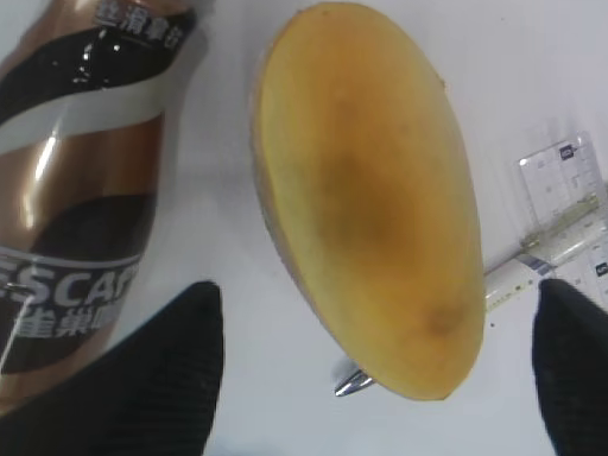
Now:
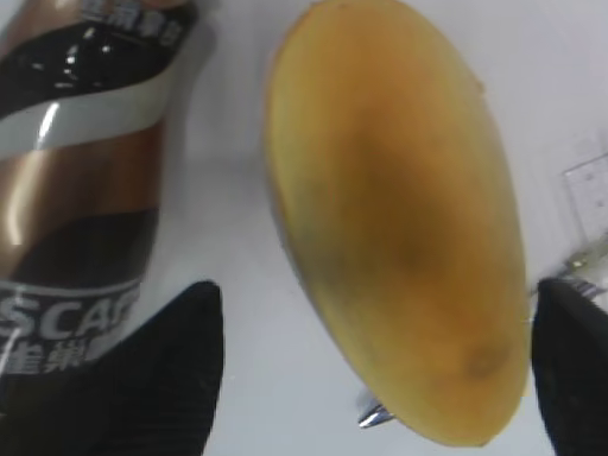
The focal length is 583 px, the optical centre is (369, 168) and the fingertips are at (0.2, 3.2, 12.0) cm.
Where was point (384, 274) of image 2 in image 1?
[358, 244]
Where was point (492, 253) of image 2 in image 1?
[450, 224]
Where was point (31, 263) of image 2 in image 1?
[46, 237]
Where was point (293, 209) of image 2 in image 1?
[280, 189]
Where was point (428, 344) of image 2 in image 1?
[394, 306]
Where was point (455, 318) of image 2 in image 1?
[418, 283]
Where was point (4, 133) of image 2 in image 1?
[25, 123]
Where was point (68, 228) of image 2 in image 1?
[79, 207]
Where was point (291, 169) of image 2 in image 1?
[278, 154]
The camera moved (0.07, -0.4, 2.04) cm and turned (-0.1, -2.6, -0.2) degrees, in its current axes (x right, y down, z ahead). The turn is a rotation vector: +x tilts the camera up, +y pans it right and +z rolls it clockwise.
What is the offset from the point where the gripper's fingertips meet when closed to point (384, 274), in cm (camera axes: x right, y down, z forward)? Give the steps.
In image 1: (358, 244)
Lens distortion: small
With the camera's turn undone = (358, 244) rotated by (0.1, 2.6, 0.2) degrees = (384, 243)
Shift in y = 243 - 274 = -31 px
Pixels from centre = 243 - 168 = 75 px
Depth = (focal length * move down - pixels from centre * move ahead) / shift = (583 * (-0.4) - 75 * 2.04) / (-31) = (-233.2 - 153) / (-31) = -386.2 / (-31) = 12.5 cm
Right of the camera = (x - centre x) * depth / focal length = (384 - 369) * 12.5 / 583 = 0.3 cm
Down from the camera = (y - centre y) * depth / focal length = (274 - 168) * 12.5 / 583 = 2.3 cm
From the fingertips = (right, down, depth) - fingertips = (0.3, 2.3, 12.5) - (0.2, 3.2, 12.0) = (0.1, -0.9, 0.5) cm
Between the fingers? maybe
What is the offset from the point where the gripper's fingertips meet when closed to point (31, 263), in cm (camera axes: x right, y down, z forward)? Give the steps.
In image 1: (46, 237)
Lens distortion: small
With the camera's turn undone = (46, 237) rotated by (0.1, 2.6, 0.2) degrees = (80, 233)
Shift in x = 80 - 31 = 49 px
Pixels from centre = 80 - 369 = -289 px
Depth = (focal length * move right - pixels from centre * move ahead) / shift = (583 * 0.07 - (-289) * 2.04) / 49 = (40.81 - (-589.56)) / 49 = 630.37 / 49 = 12.9 cm
Right of the camera = (x - centre x) * depth / focal length = (31 - 369) * 12.9 / 583 = -7.5 cm
Down from the camera = (y - centre y) * depth / focal length = (263 - 168) * 12.9 / 583 = 2.1 cm
From the fingertips = (right, down, depth) - fingertips = (-7.5, 2.1, 12.9) - (0.2, 3.2, 12.0) = (-7.7, -1.1, 0.9) cm
Between the fingers? no
